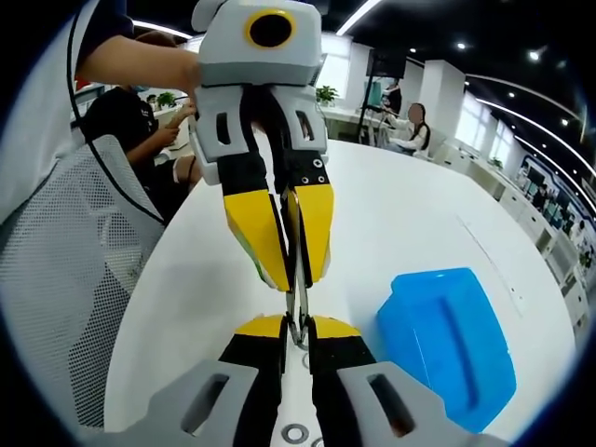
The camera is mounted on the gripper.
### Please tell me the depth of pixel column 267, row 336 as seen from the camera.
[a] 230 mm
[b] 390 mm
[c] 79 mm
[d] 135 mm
c

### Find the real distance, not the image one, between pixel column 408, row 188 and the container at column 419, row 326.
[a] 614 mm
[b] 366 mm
b

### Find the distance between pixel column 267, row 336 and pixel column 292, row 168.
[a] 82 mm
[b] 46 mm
a

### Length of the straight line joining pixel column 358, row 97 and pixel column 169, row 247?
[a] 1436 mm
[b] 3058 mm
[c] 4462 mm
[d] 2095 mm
c

